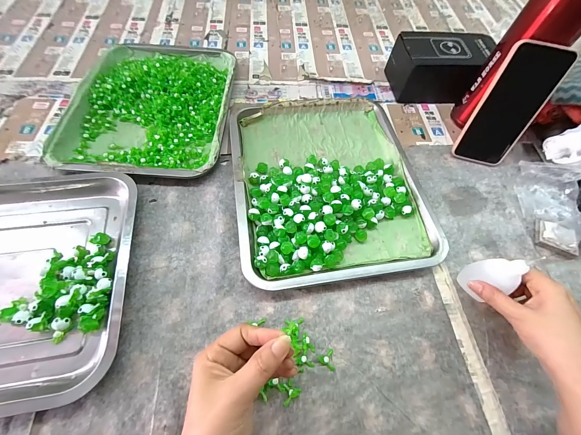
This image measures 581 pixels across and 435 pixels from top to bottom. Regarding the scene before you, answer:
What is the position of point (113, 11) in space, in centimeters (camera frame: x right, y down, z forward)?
(-38.8, -45.3, 57.4)

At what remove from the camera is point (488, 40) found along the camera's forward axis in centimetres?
46.8

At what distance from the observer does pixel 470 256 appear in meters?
0.35

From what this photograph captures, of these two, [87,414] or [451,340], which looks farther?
[451,340]

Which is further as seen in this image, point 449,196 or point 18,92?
point 18,92

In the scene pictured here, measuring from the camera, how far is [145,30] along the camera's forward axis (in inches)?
21.67

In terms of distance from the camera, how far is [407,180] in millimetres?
385

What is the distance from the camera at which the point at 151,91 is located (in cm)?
44.4

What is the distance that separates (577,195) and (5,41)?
1025mm

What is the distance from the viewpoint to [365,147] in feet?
1.42

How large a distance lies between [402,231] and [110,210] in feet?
1.29

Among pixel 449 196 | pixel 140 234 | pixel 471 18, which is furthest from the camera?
pixel 471 18

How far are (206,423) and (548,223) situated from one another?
1.570 feet

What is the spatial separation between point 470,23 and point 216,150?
0.72m

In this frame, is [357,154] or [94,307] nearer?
[94,307]

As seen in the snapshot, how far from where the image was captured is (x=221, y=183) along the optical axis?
38.0cm

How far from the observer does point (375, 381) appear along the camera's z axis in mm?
274

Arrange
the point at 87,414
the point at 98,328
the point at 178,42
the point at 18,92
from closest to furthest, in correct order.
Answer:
the point at 87,414
the point at 98,328
the point at 18,92
the point at 178,42

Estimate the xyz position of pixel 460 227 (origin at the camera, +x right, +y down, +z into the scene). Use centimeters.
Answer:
(23.9, 1.4, 36.9)

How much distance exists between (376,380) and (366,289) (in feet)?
0.31

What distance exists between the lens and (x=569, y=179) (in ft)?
1.27

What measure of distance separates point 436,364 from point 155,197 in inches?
15.82

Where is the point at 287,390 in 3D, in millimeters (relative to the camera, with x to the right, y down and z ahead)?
(-3, 175, 266)
